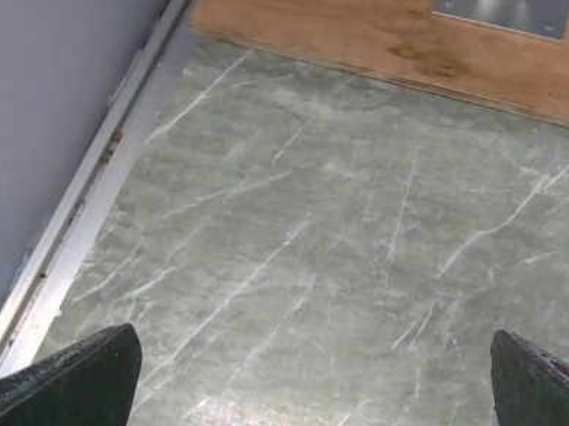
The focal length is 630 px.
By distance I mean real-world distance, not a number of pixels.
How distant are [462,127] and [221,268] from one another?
0.196 m

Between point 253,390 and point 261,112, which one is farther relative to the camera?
point 261,112

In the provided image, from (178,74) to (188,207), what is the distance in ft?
0.365

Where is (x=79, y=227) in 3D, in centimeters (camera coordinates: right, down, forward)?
(-14.3, 1.1, 45.7)

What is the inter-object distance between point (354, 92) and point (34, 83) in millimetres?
217

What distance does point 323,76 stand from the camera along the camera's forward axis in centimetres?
47.4

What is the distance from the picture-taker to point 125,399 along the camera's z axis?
14.4 cm

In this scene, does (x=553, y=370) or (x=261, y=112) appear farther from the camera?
(x=261, y=112)

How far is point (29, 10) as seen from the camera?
1.357 feet

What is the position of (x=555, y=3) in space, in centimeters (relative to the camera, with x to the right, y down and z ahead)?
(20.3, -15.6, 46.6)

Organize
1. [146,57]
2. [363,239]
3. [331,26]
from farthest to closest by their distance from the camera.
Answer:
1. [146,57]
2. [331,26]
3. [363,239]

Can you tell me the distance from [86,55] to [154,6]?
0.091 metres

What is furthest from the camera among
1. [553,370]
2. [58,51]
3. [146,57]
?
[146,57]

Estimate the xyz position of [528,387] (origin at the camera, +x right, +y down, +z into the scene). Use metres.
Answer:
(0.047, 0.033, 0.114)

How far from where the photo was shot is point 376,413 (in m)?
0.371

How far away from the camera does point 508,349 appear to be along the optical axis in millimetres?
129

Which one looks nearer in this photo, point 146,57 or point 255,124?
point 255,124

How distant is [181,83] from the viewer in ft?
1.583

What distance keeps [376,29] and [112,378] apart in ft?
1.287

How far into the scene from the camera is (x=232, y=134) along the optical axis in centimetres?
46.1

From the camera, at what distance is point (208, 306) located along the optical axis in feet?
1.342

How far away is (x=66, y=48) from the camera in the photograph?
0.453 m

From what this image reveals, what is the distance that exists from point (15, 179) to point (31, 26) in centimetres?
9.9
